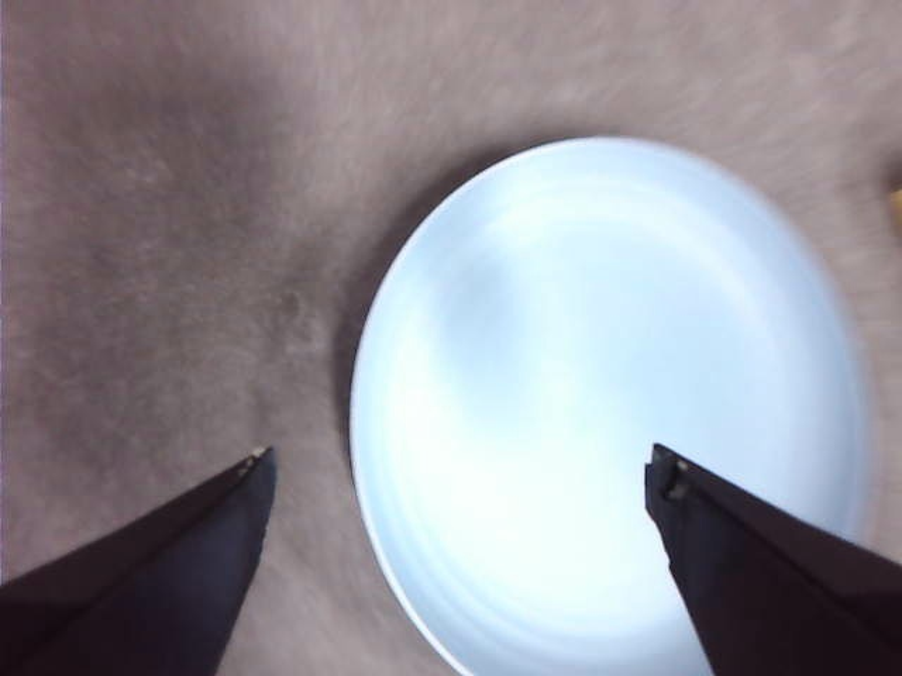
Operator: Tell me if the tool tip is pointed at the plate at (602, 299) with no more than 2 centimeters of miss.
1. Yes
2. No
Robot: 2
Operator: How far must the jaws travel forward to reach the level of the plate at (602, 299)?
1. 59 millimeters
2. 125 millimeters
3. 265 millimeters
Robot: 2
